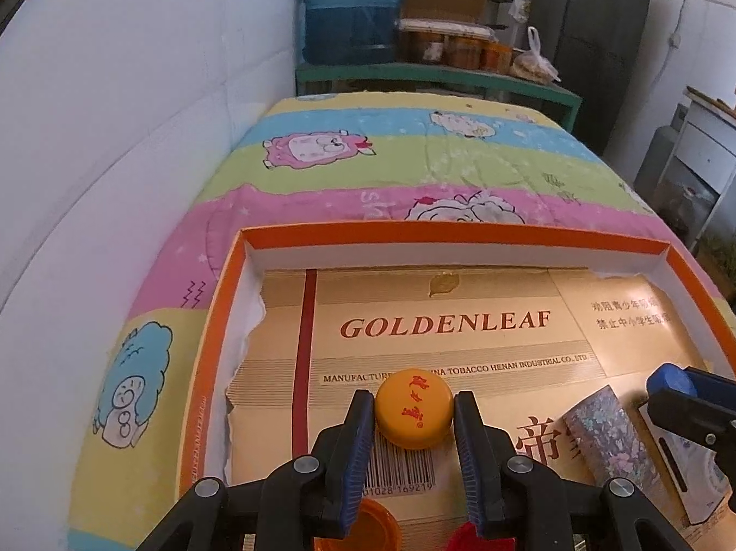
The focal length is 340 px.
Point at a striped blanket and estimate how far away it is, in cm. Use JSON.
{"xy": [422, 159], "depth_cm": 30.4}
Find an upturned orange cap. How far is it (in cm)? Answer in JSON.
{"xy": [363, 545], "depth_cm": 9.2}
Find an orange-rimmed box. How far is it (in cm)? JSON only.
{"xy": [216, 333], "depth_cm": 12.3}
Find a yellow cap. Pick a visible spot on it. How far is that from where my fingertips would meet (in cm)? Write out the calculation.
Where the fingertips would meet: pixel (416, 401), depth ≈ 13.1 cm
Yellow cap: pixel (414, 414), depth ≈ 11.5 cm
Forward = object depth - fingertip depth = 11.5 - 13.1 = -1.6 cm
Right of the fingertips ≈ 0.0 cm
Down from the fingertips ≈ 0.1 cm
Total distance = sqrt(forward^2 + right^2 + down^2) = sqrt((-1.6)^2 + 0.0^2 + 0.1^2) = 1.6 cm
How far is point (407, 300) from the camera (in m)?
0.18
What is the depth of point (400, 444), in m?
0.12
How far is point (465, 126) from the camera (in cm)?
39.6
